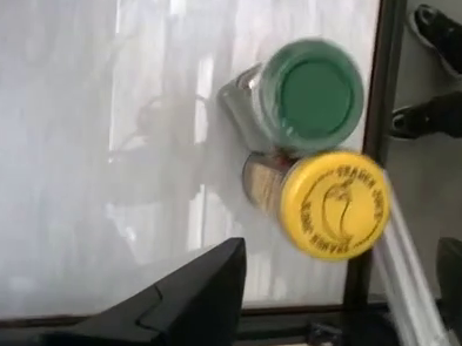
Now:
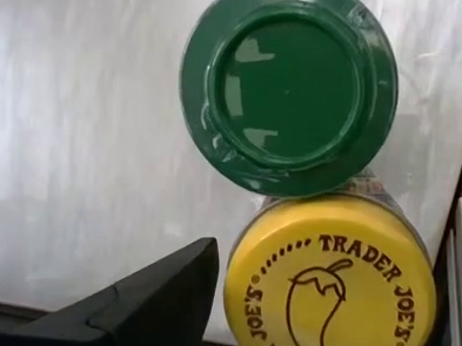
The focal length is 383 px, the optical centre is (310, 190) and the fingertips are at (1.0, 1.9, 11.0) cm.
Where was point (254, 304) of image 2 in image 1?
[306, 211]
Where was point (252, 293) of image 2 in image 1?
[304, 205]
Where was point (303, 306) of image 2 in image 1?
[331, 208]
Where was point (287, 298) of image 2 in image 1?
[323, 204]
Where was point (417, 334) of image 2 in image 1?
[385, 215]
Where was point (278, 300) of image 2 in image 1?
[318, 207]
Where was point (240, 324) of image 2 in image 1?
[298, 225]
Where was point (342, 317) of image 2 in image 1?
[350, 211]
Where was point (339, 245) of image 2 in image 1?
[347, 171]
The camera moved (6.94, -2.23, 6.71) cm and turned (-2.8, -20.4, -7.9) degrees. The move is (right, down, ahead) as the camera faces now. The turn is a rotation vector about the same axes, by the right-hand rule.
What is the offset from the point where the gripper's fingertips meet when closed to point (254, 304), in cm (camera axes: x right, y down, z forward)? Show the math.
In image 1: (306, 211)
Lens distortion: small
With the camera's turn undone = (306, 211) rotated by (2.8, 20.4, 7.9) degrees = (446, 202)
Parallax in x = 446 - 254 = 192 px
Pixels from centre = 446 - 310 = 136 px
Depth = (focal length · move right - pixels from centre · move ahead) / parallax = (383 · 6.94 - 136 · 6.71) / 192 = (2658.02 - 912.56) / 192 = 1745.46 / 192 = 9.1 cm
Right of the camera = (x - centre x) · depth / focal length = (254 - 310) · 9.1 / 383 = -1.3 cm
Down from the camera = (y - centre y) · depth / focal length = (304 - 190) · 9.1 / 383 = 2.7 cm
From the fingertips = (right, down, depth) - fingertips = (-1.3, 2.7, 9.1) - (1.0, 1.9, 11.0) = (-2.3, 0.8, -1.9) cm
Between the fingers? maybe
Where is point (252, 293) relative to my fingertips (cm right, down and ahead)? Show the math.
In image 1: (304, 205)
Lens distortion: small
With the camera's turn undone = (304, 205) rotated by (2.8, 20.4, 7.9) degrees = (444, 195)
Parallax in x = 444 - 252 = 192 px
Pixels from centre = 444 - 310 = 134 px
Depth = (focal length · move right - pixels from centre · move ahead) / parallax = (383 · 6.94 - 134 · 6.71) / 192 = (2658.02 - 899.14) / 192 = 1758.88 / 192 = 9.2 cm
Right of the camera = (x - centre x) · depth / focal length = (252 - 310) · 9.2 / 383 = -1.4 cm
Down from the camera = (y - centre y) · depth / focal length = (293 - 190) · 9.2 / 383 = 2.5 cm
From the fingertips = (right, down, depth) - fingertips = (-1.4, 2.5, 9.2) - (1.0, 1.9, 11.0) = (-2.4, 0.6, -1.8) cm
Between the fingers? maybe
